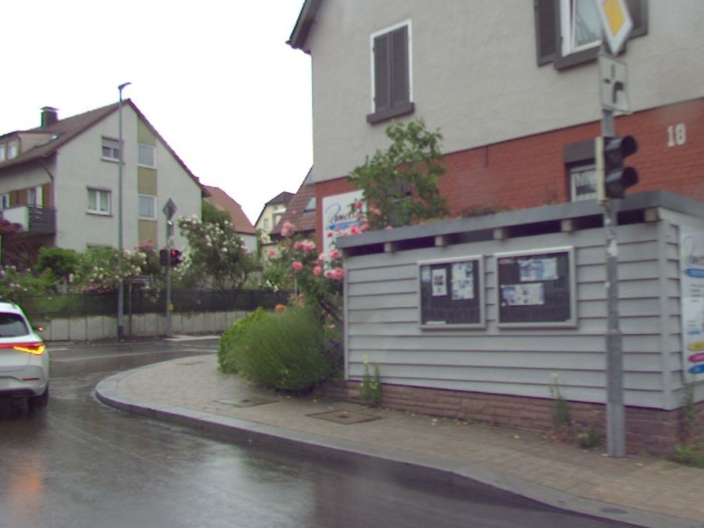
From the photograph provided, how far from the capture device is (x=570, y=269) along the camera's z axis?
23.5 ft

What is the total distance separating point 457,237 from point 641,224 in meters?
2.47

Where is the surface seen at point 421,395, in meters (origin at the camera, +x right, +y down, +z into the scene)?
(0.83, 1.51, 8.59)

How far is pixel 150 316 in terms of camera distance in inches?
1041

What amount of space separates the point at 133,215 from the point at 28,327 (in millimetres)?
30416

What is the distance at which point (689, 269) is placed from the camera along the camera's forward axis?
674cm

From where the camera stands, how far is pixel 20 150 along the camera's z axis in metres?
38.9

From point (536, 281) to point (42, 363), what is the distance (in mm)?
6234

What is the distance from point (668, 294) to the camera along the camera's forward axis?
6362 mm

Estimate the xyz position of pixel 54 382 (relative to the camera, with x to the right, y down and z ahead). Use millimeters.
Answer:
(-3612, 1423, 9483)

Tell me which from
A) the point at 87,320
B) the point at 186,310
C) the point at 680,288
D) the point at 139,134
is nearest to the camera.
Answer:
the point at 680,288

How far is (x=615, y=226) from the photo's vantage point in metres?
6.56

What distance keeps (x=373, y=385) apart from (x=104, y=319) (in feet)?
58.2

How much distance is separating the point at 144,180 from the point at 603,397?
36.1 metres

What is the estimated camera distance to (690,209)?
260 inches

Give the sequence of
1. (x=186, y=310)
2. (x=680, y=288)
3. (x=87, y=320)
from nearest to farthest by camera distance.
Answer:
(x=680, y=288), (x=87, y=320), (x=186, y=310)

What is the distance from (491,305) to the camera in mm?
7889

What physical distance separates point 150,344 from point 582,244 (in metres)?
21.3

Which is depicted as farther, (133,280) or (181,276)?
(181,276)

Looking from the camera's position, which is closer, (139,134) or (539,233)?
(539,233)

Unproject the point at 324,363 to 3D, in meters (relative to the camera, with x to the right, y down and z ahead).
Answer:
(-0.36, 1.35, 10.26)

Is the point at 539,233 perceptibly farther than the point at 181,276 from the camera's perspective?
No

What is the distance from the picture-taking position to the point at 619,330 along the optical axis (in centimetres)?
653
